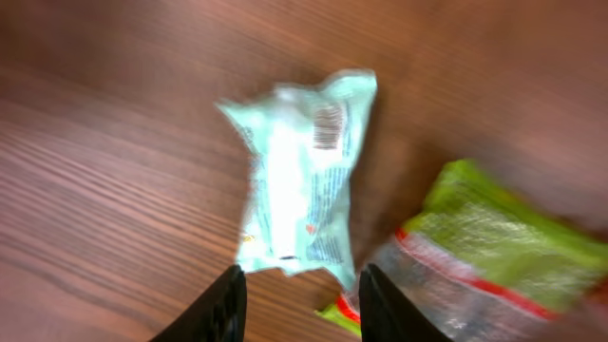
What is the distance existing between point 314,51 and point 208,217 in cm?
13.3

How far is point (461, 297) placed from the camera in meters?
0.208

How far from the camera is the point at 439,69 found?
0.179 metres

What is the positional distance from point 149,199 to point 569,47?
0.278m

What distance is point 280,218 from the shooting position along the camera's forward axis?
0.161 meters

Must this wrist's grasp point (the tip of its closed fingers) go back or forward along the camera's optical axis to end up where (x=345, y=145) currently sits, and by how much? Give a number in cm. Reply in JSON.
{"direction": "forward", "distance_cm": 6.2}

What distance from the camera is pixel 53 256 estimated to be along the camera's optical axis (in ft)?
0.783

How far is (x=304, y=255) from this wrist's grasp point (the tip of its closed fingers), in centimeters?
7.1

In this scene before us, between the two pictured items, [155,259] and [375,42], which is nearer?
[375,42]

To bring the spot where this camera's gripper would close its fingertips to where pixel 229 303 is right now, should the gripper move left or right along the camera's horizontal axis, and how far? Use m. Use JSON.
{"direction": "left", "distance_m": 0.017}

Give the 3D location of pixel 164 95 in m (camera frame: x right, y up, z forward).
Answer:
(-0.087, 0.048, 0.191)

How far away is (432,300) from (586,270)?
98 millimetres

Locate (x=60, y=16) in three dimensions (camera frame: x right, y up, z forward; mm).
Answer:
(-142, 90, 177)

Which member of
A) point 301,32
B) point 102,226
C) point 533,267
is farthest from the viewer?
point 102,226

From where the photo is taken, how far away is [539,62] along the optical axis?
176 millimetres

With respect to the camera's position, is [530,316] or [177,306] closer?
[530,316]

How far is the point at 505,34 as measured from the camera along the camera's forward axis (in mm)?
171

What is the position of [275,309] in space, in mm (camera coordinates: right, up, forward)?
(-23, -111, 248)

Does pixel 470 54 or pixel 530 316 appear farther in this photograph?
pixel 530 316

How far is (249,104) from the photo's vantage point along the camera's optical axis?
0.191 meters

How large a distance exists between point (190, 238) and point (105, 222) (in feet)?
0.208

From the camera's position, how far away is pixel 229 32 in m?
0.177

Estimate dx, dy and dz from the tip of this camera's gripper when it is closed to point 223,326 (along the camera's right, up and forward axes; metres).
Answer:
(-0.018, -0.002, -0.024)

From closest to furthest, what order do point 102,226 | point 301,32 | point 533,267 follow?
point 301,32 < point 533,267 < point 102,226

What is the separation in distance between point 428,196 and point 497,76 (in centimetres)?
8.3

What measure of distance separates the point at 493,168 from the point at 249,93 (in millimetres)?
163

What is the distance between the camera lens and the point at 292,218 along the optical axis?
16.1 cm
